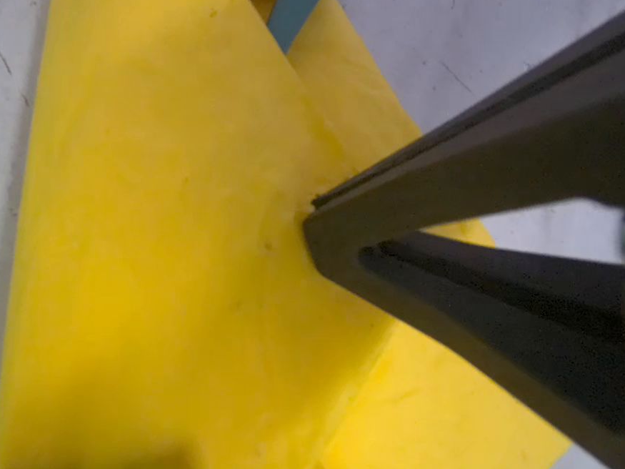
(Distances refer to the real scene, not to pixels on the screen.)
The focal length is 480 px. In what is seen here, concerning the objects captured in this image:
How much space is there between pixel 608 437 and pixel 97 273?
90mm

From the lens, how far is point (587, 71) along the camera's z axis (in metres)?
0.084

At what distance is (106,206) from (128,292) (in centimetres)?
1.9

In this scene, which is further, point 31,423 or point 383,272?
point 383,272

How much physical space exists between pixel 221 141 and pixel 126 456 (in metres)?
0.070

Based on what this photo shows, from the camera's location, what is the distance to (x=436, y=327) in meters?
0.108

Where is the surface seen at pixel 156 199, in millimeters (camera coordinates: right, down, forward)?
(-35, -8, 105)

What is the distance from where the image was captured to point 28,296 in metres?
0.090

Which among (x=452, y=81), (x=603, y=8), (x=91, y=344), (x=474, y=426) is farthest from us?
(x=603, y=8)

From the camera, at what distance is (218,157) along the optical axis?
0.114 m

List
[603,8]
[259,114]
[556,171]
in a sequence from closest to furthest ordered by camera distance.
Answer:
[556,171], [259,114], [603,8]

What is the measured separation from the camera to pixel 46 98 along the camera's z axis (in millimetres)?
100

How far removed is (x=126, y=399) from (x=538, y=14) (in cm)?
18.6

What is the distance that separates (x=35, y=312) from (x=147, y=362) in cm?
2.7

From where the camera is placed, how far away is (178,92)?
0.366ft

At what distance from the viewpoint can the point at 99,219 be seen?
9.9 centimetres

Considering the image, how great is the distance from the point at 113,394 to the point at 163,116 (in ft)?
0.197

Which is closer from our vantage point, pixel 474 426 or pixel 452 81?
pixel 474 426

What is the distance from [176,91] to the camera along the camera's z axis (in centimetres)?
11.2

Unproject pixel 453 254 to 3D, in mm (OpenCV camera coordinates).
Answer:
(27, 4, 116)

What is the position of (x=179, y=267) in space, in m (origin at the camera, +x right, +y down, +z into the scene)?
(-0.030, 0.007, 0.106)

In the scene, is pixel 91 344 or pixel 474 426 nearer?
pixel 91 344

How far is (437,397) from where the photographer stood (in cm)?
14.0
